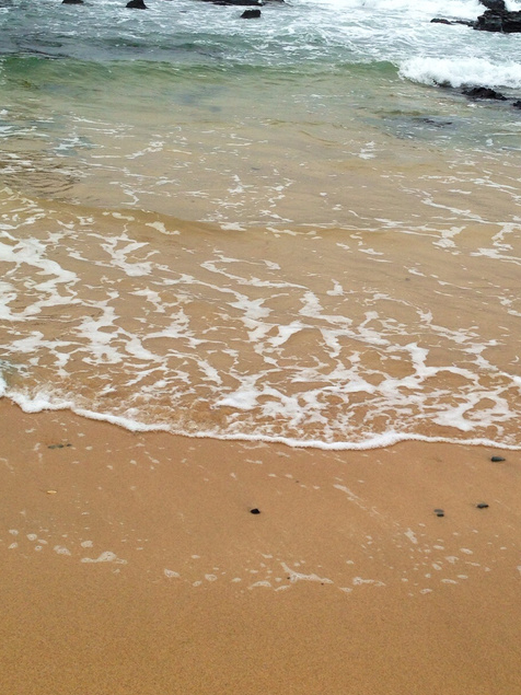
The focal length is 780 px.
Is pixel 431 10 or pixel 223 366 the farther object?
pixel 431 10

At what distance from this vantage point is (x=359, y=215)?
804 centimetres

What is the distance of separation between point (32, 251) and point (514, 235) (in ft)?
14.9

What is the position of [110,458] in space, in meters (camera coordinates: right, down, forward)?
(-0.75, 0.55, 4.00)

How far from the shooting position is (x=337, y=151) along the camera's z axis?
1074 centimetres

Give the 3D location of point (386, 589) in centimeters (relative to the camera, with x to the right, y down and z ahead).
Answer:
(52, 98, 322)

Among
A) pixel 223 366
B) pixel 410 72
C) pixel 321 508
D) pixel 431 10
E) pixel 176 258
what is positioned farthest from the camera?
pixel 431 10

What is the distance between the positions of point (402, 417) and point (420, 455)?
0.37m

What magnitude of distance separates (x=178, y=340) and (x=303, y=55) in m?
17.0

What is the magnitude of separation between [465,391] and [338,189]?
4655mm

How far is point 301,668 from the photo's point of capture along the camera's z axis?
2817 millimetres

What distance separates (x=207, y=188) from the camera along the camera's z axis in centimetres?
862

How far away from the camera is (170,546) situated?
11.2ft

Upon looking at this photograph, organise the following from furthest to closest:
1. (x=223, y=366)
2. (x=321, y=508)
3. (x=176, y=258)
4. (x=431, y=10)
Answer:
(x=431, y=10)
(x=176, y=258)
(x=223, y=366)
(x=321, y=508)

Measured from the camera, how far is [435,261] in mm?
6804

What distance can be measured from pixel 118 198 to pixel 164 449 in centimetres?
459

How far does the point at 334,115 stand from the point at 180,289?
828 centimetres

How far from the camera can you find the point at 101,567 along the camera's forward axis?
3.28 meters

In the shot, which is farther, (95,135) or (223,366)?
(95,135)

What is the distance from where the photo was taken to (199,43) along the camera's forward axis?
69.4 feet

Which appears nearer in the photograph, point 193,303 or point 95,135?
point 193,303

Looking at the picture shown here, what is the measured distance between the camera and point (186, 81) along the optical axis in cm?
1604

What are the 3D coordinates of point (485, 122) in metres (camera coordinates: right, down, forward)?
(4.12, -4.13, 13.94)
